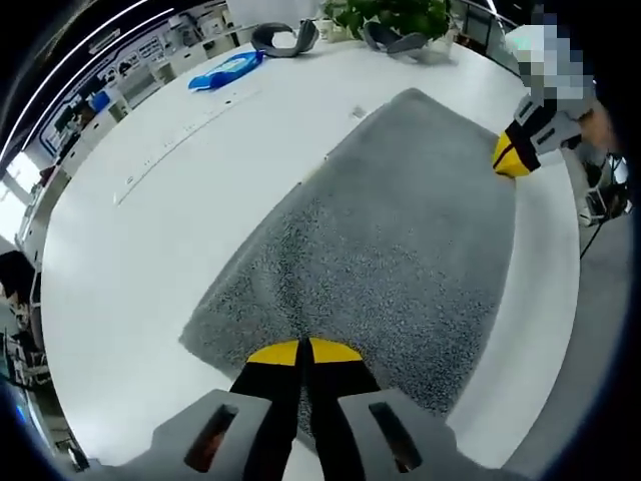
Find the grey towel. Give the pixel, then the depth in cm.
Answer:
[401, 230], 13.1 cm

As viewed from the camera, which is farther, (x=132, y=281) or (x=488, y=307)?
(x=132, y=281)

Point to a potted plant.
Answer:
(391,15)

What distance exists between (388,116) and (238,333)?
23.5cm

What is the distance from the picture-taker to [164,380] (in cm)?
11.4

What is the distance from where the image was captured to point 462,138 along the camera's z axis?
170 millimetres

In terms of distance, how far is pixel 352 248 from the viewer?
131mm

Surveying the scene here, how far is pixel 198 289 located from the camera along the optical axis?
14.5cm

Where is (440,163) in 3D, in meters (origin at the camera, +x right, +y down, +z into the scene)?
(0.112, -0.070, 0.152)

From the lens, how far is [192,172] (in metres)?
0.20

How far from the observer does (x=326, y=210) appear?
0.14 metres

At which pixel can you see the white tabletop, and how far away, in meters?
(150,251), 0.166 meters

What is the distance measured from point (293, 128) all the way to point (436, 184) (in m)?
0.16

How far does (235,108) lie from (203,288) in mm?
261

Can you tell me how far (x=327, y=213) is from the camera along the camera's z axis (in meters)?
0.14

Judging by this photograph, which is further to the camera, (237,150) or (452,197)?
(237,150)

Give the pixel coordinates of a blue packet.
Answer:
[225, 70]

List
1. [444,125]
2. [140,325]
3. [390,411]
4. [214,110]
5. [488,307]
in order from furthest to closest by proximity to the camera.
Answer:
[214,110] > [444,125] > [140,325] > [488,307] > [390,411]

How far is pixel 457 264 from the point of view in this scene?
0.383ft

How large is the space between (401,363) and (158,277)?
0.20m

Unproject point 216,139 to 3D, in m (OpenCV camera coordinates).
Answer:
(-0.120, -0.130, 0.224)
